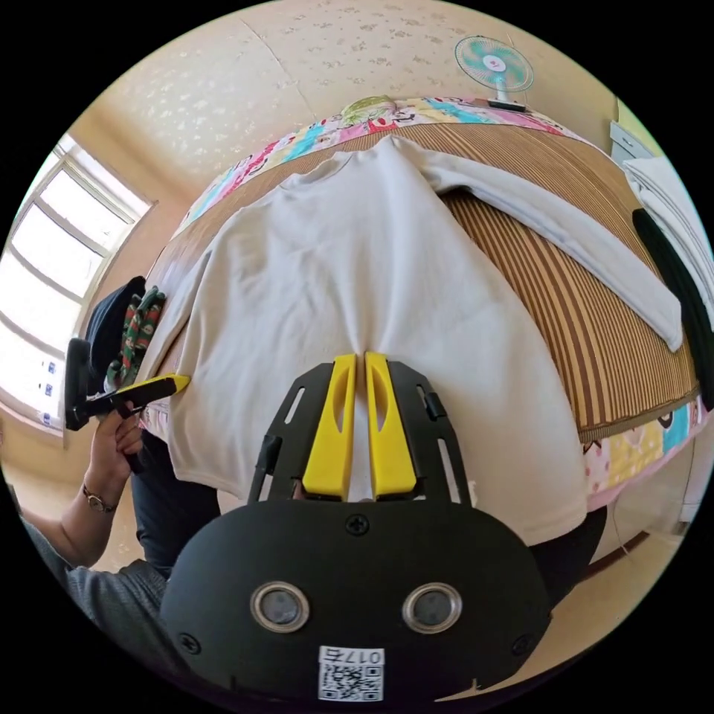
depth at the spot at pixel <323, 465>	2.6 inches.
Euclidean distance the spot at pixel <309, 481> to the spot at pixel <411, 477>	1.3 inches.
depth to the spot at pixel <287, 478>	2.4 inches.
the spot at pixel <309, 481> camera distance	2.4 inches.
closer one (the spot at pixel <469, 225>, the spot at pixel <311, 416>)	The spot at pixel <311, 416>.
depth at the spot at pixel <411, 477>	2.4 inches.
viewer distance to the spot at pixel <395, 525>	1.7 inches.
